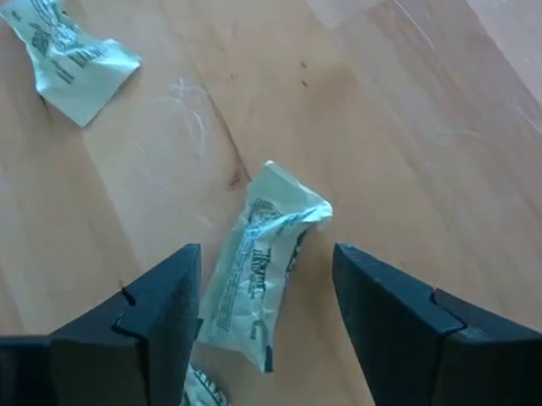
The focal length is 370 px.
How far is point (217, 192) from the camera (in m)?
0.118
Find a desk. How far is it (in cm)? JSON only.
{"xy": [424, 135], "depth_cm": 11.3}
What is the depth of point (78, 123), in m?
0.124
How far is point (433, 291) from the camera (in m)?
0.073
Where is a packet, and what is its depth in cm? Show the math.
Position in the image: (264, 265)
Edges: (231, 348), (296, 181)
Apparent span = √((296 - 231)² + (348 - 181)²) = 179 px
True span ≈ 5.3 cm
Distance = focal length · true span / apparent span = 370 · 5.3 / 179 = 11.0 cm
